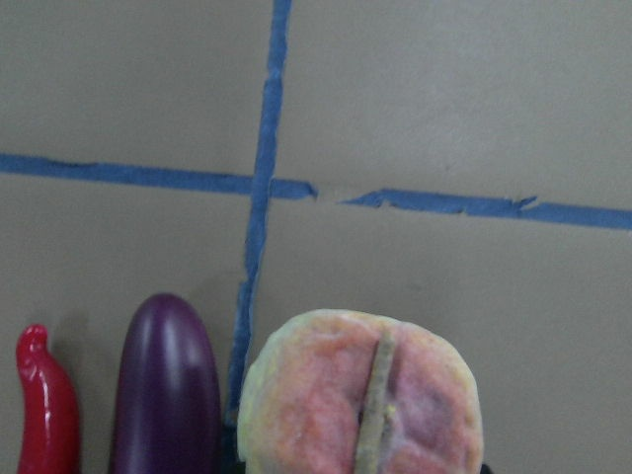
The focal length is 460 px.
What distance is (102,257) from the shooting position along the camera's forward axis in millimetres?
221

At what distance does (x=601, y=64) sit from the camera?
0.792ft

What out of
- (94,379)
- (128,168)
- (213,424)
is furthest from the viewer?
(128,168)

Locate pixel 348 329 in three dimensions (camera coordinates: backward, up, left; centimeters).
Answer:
(-15.0, -3.1, -1.0)

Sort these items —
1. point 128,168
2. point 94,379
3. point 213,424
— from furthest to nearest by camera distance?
point 128,168 → point 94,379 → point 213,424

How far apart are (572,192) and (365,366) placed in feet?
0.506

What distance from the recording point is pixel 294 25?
0.805 feet

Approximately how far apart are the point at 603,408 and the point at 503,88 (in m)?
0.163

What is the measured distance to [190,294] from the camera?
218mm

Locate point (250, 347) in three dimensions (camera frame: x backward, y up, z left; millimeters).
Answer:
(-213, -52, 31)

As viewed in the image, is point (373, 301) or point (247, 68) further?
point (247, 68)

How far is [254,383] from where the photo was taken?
153 millimetres

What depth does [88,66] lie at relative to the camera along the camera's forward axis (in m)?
0.241

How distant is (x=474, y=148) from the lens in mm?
233

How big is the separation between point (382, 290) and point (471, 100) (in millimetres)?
110

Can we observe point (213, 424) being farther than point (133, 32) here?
No

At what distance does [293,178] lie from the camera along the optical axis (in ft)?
0.752

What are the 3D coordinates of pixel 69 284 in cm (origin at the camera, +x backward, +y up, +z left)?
(-21.9, -2.4, 11.9)

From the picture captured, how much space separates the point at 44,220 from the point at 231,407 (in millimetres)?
129

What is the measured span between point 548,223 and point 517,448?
0.350 feet

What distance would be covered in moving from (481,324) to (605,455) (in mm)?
79

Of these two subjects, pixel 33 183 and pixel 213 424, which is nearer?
pixel 213 424

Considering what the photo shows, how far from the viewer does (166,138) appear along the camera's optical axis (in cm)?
23.3
